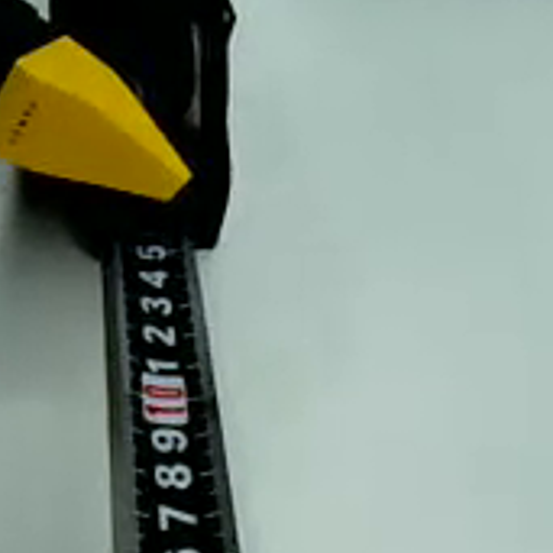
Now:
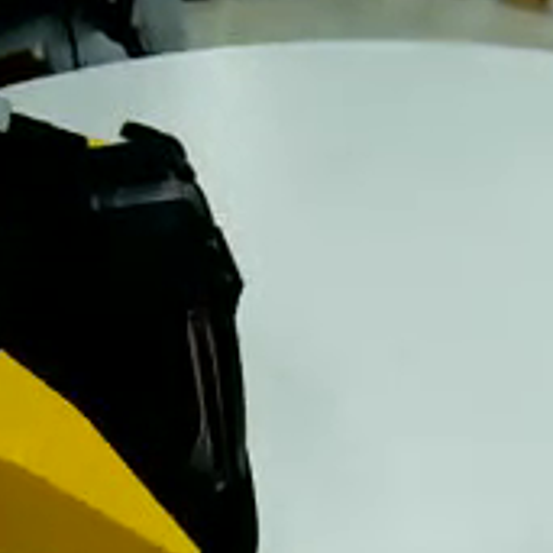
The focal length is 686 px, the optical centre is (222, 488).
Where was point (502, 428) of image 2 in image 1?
[454, 178]
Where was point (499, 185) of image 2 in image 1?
[488, 23]
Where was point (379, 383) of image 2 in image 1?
[354, 137]
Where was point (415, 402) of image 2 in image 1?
[382, 152]
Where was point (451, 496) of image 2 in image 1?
[402, 214]
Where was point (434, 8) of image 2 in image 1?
out of view
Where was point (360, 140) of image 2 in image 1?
out of view
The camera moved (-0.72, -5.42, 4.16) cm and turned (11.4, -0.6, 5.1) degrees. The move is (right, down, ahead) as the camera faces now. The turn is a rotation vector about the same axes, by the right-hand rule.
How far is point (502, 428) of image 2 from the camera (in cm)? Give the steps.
Same point in image 1: (454, 178)
Lens distortion: too large to triangulate
Estimated depth ≈ 19.1 cm
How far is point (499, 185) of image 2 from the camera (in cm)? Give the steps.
Same point in image 1: (488, 23)
Lens distortion: too large to triangulate
Estimated depth ≈ 28.3 cm
